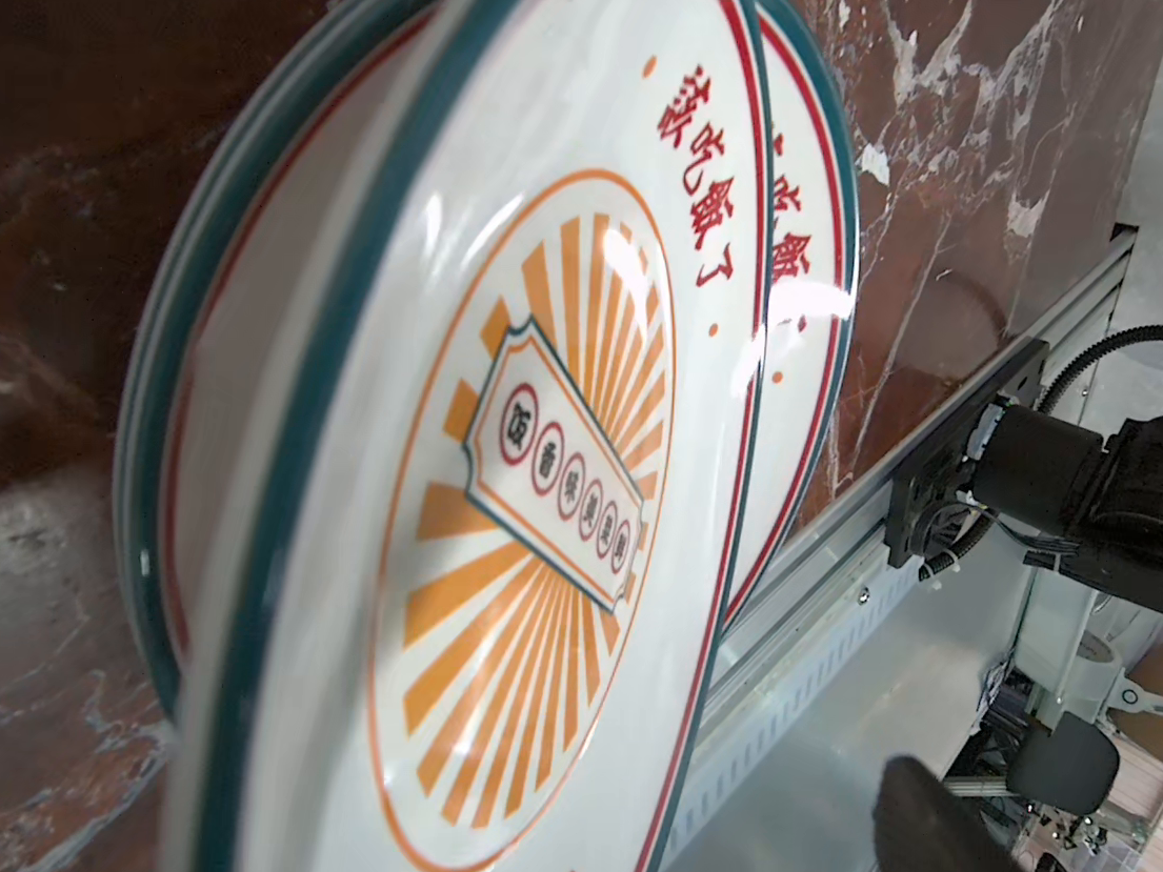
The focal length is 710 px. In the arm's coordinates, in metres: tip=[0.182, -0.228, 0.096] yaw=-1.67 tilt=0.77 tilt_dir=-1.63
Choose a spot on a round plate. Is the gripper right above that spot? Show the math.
Round plate: at (560, 592)
Where the gripper would land: (318, 514)
Error right in the picture ~ 0.025 m
Error up in the picture ~ -0.005 m
Picture right, in the arm's axes = (cos(yaw), sin(yaw)) = (cos(-1.67), sin(-1.67)) = (-0.099, -0.995)
Picture up, in the arm's axes = (-sin(yaw), cos(yaw)) = (0.995, -0.099)
Move = error right * picture right + error up * picture up = 0.025 * (-0.099, -0.995) + (-0.005) * (0.995, -0.099) = (-0.007, -0.024) m
New position = tip + move = (0.182, -0.228) + (-0.007, -0.024) = (0.175, -0.252) m
Distance to move = sqrt((-0.007)**2 + (-0.024)**2) = 0.025 m
Lined up (within 0.02 m)? 0.025 >= 0.02, so no
